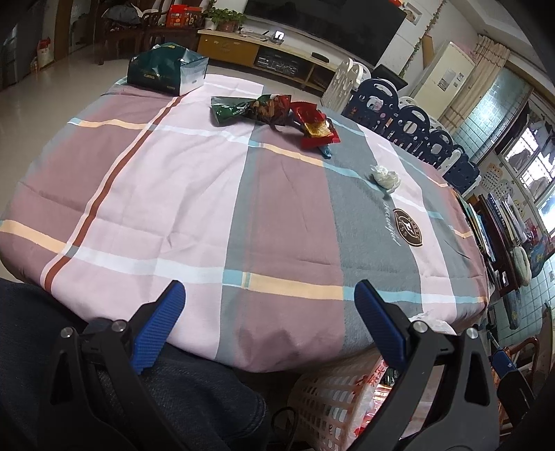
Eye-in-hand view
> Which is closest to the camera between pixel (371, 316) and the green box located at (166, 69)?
pixel (371, 316)
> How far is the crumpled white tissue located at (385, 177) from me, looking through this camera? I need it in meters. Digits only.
0.342
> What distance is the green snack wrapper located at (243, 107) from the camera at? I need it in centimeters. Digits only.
30.0
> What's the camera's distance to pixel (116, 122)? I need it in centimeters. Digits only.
24.0
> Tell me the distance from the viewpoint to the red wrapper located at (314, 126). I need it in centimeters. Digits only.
32.3
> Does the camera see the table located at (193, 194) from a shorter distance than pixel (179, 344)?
Nope
